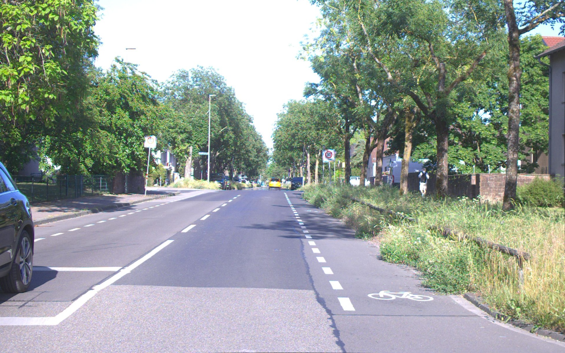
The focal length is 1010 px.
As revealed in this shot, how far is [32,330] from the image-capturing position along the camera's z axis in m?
9.01

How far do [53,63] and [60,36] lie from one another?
0.93 meters

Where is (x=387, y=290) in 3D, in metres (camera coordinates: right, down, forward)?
(1.33, 1.45, 12.55)

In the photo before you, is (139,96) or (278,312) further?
(139,96)

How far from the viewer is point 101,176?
50.6 metres

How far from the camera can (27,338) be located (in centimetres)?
841

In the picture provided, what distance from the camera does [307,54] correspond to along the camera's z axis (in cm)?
4796

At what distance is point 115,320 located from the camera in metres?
9.62

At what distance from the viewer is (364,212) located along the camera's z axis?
28647 mm

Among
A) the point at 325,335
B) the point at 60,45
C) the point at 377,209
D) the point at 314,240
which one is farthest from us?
the point at 60,45

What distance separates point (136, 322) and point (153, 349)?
1.39 meters

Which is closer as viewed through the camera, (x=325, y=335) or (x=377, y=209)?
(x=325, y=335)

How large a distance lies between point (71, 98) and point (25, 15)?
592 cm

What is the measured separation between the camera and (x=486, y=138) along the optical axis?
2448 inches

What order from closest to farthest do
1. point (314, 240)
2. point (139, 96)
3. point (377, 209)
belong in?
point (314, 240) → point (377, 209) → point (139, 96)

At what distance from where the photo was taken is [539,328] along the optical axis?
9594 mm

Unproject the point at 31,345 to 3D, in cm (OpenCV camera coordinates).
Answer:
(-204, 140, 825)

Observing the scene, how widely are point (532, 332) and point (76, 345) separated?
4297 mm

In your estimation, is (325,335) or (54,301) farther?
(54,301)

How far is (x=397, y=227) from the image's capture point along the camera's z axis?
70.6 ft

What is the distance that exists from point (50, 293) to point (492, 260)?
5333mm

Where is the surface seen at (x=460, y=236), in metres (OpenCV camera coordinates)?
(2.48, 0.86, 13.92)

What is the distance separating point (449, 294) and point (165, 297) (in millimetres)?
3512
